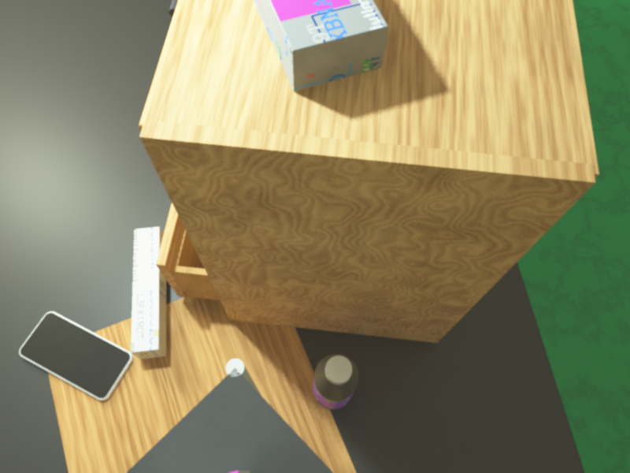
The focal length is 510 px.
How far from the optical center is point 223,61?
0.373 metres

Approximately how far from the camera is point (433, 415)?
0.695 m

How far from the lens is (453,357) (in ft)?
2.392

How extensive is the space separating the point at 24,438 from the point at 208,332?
0.892ft

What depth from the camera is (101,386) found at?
2.282 ft

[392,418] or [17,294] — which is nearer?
[392,418]

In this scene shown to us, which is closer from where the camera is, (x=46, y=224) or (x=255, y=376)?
(x=255, y=376)

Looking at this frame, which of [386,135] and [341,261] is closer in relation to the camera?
[386,135]

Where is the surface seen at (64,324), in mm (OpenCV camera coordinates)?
(-360, 126, 732)

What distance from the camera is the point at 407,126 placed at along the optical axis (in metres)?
0.351

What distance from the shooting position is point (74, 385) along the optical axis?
696mm

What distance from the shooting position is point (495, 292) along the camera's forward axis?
77.2cm

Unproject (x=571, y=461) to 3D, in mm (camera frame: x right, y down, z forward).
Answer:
(340, 298, 673)

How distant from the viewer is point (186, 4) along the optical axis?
0.398 meters

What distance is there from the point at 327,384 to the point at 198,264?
285 mm

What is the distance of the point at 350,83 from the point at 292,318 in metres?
0.411

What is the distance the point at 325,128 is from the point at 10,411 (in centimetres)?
62.4
